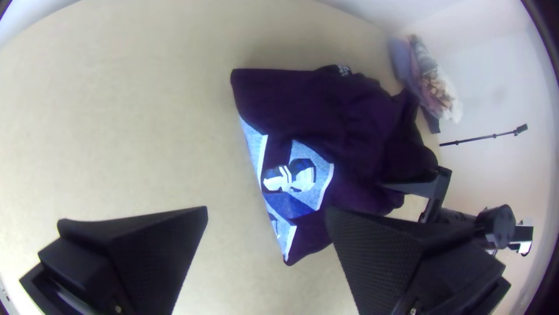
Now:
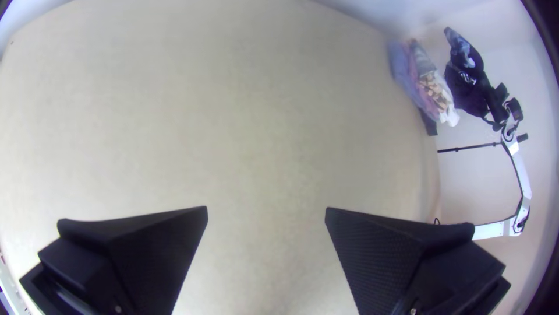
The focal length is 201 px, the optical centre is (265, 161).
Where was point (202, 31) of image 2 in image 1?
[190, 39]
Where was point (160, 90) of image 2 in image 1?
[145, 115]
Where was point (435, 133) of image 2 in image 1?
[437, 130]
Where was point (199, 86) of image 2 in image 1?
[190, 107]
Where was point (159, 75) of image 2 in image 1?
[142, 97]
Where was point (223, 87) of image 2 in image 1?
[219, 105]
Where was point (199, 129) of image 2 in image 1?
[194, 159]
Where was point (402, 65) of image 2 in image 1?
[404, 63]
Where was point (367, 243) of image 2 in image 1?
on the gripper
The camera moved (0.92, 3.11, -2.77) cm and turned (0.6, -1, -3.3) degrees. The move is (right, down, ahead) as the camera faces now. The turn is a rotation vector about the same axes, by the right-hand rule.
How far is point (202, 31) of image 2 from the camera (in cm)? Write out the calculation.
Same point in image 1: (190, 39)
Lens distortion: too large to triangulate
Depth ≈ 21.9 cm
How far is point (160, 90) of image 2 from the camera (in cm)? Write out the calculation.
Same point in image 1: (145, 115)
Lens distortion: too large to triangulate
Depth ≈ 19.3 cm
